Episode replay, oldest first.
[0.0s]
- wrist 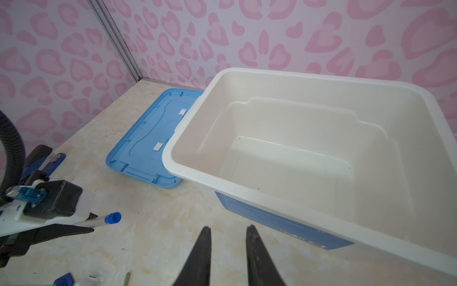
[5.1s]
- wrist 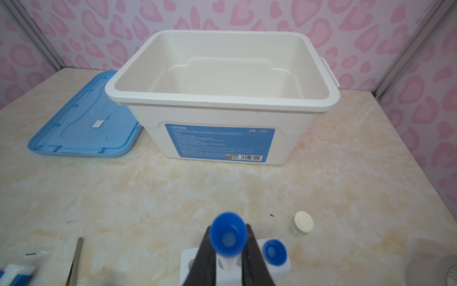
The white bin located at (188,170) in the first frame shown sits 0.20 m from the camera.
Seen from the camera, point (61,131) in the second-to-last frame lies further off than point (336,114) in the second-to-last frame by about 0.28 m.
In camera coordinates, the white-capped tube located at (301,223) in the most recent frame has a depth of 0.13 m.
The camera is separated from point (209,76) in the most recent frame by 0.41 m.
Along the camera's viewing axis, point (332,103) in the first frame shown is 0.29 m out.
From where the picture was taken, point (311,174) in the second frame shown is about 0.33 m away.
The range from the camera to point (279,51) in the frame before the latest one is 0.42 m.
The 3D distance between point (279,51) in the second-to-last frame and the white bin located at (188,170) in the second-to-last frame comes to 0.38 m.
